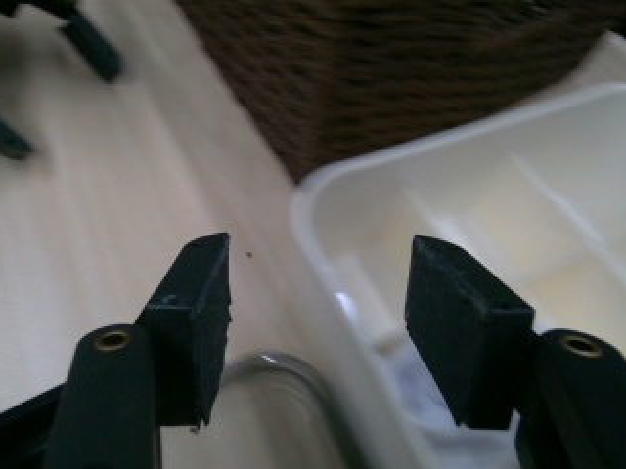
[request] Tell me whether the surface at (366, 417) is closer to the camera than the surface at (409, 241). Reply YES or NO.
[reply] YES
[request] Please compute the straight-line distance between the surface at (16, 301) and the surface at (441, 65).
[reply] 237 millimeters
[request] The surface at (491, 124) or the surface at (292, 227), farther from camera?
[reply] The surface at (292, 227)
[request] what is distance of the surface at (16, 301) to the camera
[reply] 193 millimeters
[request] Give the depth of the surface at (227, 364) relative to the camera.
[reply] 192 millimeters
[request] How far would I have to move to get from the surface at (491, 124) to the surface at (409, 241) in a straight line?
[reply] 73 millimeters
